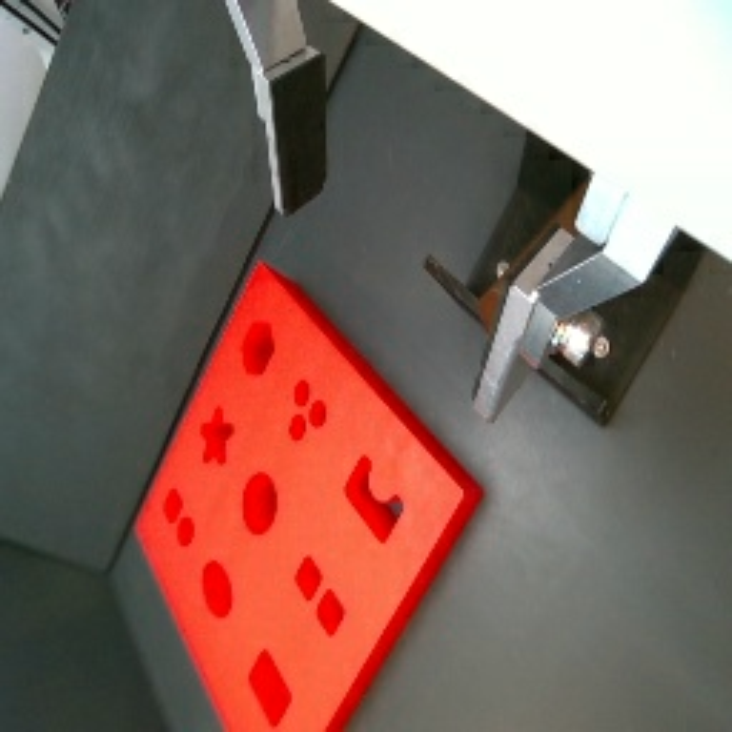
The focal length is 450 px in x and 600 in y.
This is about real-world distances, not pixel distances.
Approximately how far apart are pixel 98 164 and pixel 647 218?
0.46 meters

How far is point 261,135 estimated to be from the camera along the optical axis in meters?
0.43

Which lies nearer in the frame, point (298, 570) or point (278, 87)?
point (278, 87)

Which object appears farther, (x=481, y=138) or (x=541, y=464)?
(x=481, y=138)

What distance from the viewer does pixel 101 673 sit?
1.458 feet

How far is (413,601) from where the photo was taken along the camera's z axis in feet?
1.03

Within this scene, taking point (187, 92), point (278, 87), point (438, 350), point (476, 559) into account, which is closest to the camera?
point (278, 87)

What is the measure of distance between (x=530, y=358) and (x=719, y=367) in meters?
0.22

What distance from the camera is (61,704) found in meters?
0.41

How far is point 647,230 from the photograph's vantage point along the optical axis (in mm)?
81

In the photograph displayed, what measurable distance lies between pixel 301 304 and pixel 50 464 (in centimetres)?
32.2

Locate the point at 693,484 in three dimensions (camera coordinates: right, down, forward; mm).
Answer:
(196, 51, 259)

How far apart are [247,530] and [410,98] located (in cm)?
30.7

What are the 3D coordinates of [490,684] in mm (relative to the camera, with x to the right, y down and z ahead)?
(90, 160, 300)

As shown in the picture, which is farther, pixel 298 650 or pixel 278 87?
pixel 298 650

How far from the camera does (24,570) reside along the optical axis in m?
0.48

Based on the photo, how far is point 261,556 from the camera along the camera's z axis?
348 millimetres

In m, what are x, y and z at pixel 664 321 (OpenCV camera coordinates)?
(0.188, -0.022, 0.271)

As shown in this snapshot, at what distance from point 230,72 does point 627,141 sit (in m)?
0.42

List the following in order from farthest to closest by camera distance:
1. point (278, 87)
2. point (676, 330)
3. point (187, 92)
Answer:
point (187, 92) → point (676, 330) → point (278, 87)

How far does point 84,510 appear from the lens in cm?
49.2

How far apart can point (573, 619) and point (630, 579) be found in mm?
39

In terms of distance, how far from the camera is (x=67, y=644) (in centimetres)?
44.8
